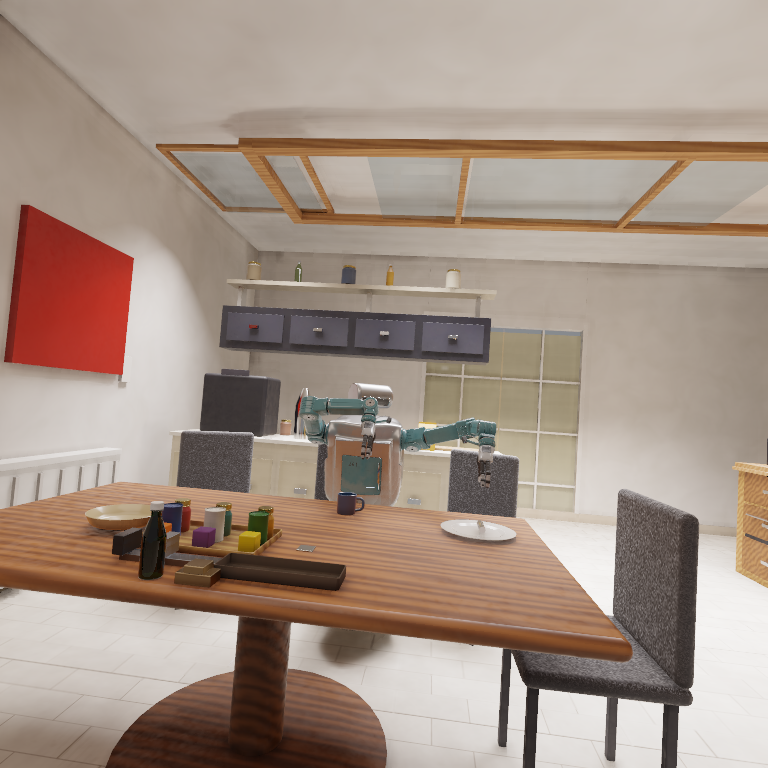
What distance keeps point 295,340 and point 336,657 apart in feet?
8.995

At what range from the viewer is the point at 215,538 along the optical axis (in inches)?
55.08

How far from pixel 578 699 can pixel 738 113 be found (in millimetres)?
3373

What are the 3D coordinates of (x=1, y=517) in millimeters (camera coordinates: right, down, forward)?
(-1258, 439, 1520)

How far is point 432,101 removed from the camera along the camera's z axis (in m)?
2.887

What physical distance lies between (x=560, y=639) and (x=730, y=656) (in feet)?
7.523

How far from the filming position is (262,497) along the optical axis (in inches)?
82.78

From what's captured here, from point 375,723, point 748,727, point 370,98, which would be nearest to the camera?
point 375,723

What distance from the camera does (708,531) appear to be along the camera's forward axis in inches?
207.91

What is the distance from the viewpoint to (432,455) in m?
3.513

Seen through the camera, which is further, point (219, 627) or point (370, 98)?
point (370, 98)

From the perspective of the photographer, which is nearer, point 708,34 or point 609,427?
point 708,34

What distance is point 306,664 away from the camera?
2115mm

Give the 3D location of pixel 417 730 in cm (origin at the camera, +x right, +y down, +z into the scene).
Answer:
(12.6, 129.8, 173.2)

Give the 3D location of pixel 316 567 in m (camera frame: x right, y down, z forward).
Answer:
(-0.177, 0.481, 1.212)

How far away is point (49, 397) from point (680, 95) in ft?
13.820

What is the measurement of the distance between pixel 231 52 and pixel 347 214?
1.795m

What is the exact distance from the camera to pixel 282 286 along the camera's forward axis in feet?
14.817

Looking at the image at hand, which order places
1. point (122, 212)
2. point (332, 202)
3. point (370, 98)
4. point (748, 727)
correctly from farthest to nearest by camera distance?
point (332, 202) > point (122, 212) > point (370, 98) > point (748, 727)

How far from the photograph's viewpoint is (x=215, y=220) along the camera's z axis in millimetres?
4864

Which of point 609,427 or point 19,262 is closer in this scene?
point 19,262

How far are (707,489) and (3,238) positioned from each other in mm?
6764

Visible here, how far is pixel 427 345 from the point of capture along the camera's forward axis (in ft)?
13.562
